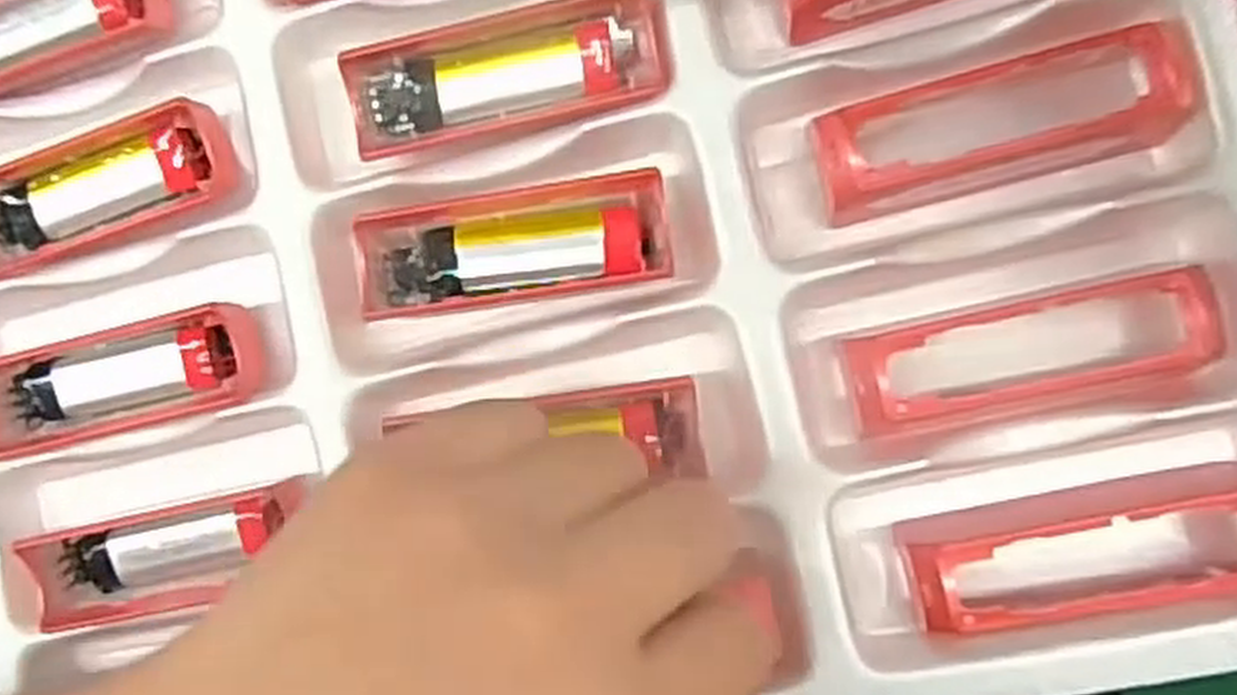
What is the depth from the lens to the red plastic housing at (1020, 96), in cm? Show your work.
Edges: (816, 169), (1199, 71)
True size across the view ≈ 9.2 cm
Size in pixels = √((1199 - 816)² + (169 - 71)²) = 395 px
Focal length ≈ 1070 px
Distance from the camera = focal length × true size / size in pixels = 1070 × 9.2 / 395 = 24.9 cm
